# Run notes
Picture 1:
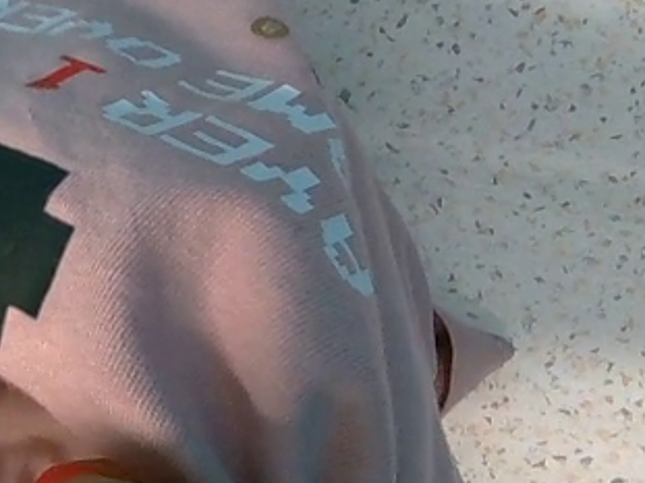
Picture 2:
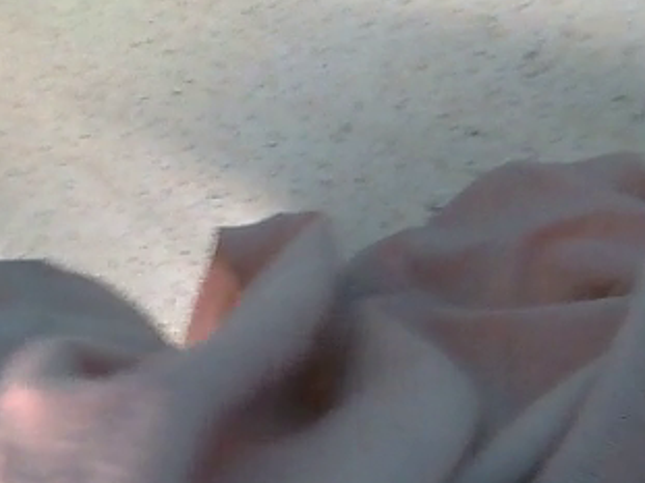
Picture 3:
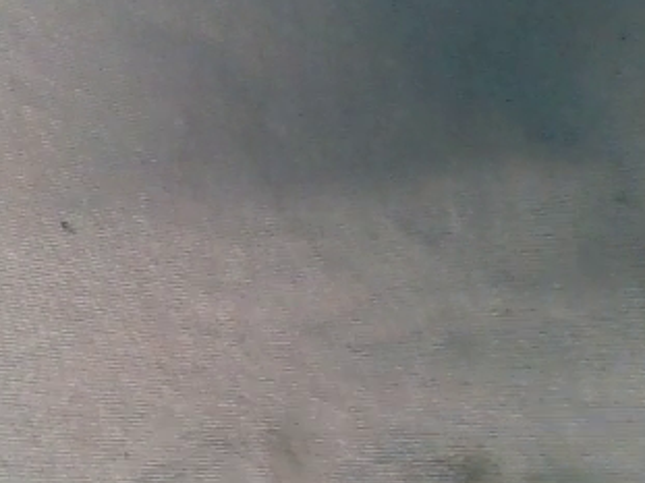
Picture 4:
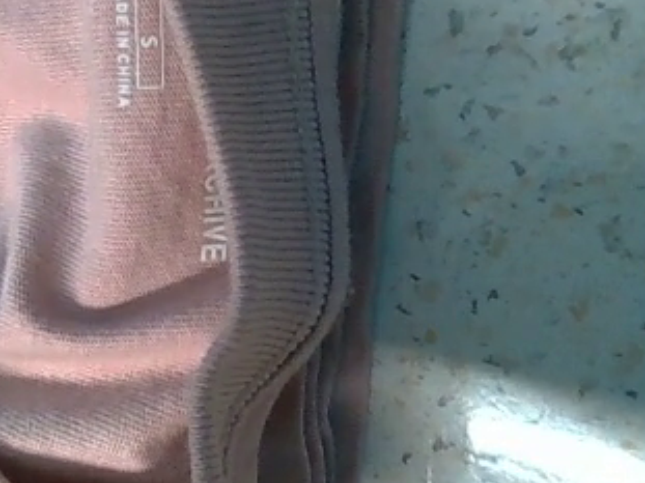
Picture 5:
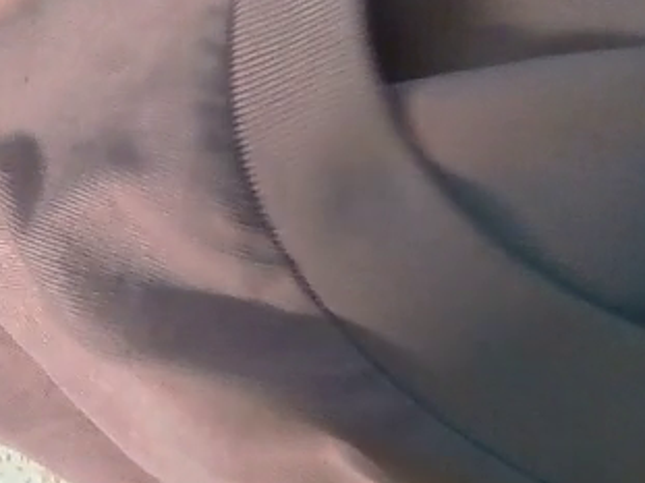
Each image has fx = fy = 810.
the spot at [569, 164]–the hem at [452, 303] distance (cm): 2.4
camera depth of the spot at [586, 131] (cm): 11.2
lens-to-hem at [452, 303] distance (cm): 11.7
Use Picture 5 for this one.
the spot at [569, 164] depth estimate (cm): 11.3
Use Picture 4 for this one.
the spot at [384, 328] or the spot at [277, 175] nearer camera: spot at [277, 175]
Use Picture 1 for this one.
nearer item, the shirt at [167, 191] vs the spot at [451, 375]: shirt at [167, 191]
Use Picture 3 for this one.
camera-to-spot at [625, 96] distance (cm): 12.8
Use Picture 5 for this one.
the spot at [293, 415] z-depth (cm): 12.2
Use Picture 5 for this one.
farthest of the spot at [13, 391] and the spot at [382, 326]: spot at [13, 391]
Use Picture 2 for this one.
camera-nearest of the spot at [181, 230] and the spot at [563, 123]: spot at [563, 123]
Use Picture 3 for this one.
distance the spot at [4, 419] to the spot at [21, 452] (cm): 0.8
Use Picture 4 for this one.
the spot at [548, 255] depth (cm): 11.3
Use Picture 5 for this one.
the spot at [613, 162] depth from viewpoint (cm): 11.1
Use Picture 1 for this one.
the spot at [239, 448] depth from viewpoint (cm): 9.9
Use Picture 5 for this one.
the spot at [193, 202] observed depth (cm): 12.4
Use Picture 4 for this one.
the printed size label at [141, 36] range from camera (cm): 10.5
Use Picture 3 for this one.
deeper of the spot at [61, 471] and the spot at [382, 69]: spot at [61, 471]
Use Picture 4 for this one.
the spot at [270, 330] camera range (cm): 9.5
